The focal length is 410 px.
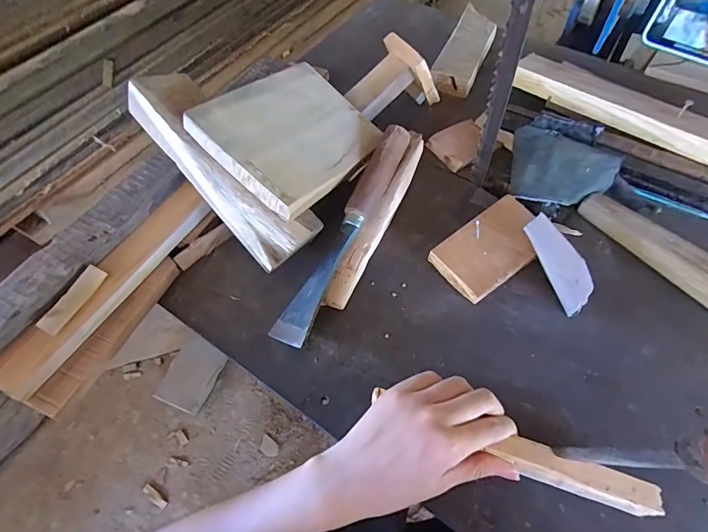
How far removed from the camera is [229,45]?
55.94 inches

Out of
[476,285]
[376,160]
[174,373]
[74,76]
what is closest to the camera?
[476,285]

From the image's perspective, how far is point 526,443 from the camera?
304mm

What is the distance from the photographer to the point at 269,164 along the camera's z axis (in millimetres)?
400

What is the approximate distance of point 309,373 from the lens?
0.38 meters

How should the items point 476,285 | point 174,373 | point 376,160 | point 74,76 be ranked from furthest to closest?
1. point 74,76
2. point 174,373
3. point 376,160
4. point 476,285

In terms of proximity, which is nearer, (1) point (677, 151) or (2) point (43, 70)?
(1) point (677, 151)

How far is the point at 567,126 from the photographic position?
0.47m

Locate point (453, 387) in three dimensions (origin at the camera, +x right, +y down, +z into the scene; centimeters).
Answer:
(7.4, 9.1, 30.5)

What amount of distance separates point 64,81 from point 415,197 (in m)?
1.20

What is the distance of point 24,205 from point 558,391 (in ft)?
4.27

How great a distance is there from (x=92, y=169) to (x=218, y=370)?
68.0cm

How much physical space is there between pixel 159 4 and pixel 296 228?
48.67 inches

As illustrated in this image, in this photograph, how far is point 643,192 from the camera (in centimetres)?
45.8

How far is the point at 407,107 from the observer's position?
1.809 ft

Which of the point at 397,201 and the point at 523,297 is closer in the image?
the point at 523,297

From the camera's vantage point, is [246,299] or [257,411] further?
[257,411]

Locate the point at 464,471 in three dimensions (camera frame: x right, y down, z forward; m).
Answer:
(0.079, 0.147, 0.294)

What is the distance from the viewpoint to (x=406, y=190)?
0.48 m

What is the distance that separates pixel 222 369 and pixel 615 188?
39.44 inches

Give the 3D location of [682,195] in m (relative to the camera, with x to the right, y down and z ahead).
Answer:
(0.359, -0.076, 0.447)

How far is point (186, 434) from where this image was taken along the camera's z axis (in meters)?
1.05

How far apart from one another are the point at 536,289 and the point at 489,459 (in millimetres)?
185
